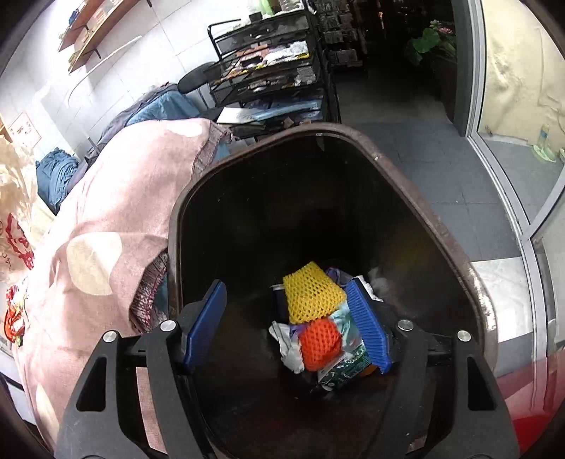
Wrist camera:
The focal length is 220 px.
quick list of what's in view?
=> Gripper fingers, a dark bin with small colourful items in it, a pink patterned cover, a black shelf rack, grey floor tiles and a glass door.
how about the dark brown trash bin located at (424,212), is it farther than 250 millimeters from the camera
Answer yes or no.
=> no
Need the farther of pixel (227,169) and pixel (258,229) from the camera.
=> pixel (258,229)
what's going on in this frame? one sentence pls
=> A gripper with two blue-tipped fingers is reaching into a dark bin holding a few colourful items, beside a bed or couch with a pink cover.
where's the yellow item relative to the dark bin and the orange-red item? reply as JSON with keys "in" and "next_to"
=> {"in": "dark bin", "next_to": "orange-red item"}
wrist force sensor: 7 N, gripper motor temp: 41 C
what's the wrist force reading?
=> 7 N
